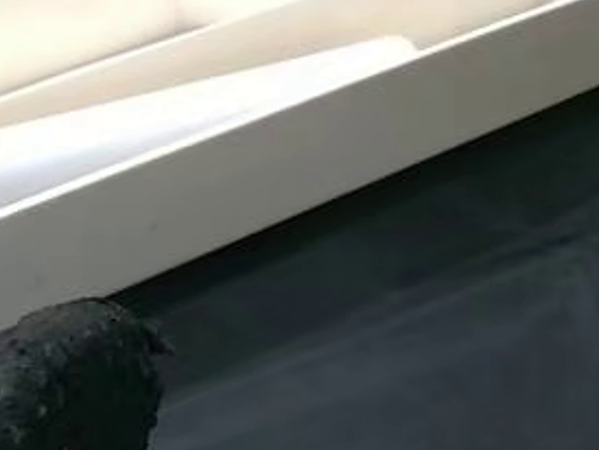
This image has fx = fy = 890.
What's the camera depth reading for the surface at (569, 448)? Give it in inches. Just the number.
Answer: 6.5
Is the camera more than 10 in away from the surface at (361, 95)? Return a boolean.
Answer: false
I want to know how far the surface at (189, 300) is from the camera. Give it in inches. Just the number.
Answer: 8.1
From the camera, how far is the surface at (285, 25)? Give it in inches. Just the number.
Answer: 9.6
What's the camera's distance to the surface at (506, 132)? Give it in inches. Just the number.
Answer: 9.4
